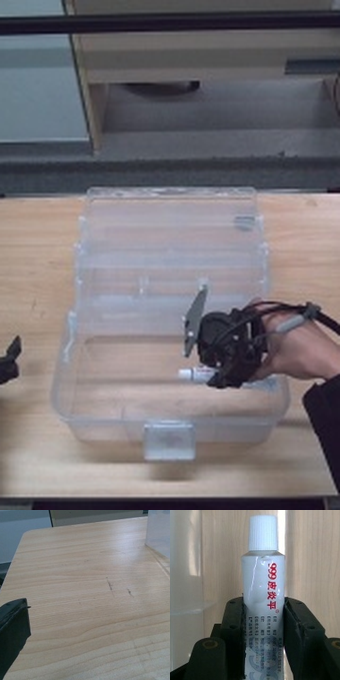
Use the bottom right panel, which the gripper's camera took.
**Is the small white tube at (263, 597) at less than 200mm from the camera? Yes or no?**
yes

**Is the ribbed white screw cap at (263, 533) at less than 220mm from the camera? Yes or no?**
yes

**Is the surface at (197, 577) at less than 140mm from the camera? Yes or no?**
no

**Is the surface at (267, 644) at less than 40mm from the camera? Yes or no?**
no

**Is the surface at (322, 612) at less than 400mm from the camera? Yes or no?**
yes

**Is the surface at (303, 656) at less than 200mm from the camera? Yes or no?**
yes

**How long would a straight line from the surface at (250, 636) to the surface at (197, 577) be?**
128mm

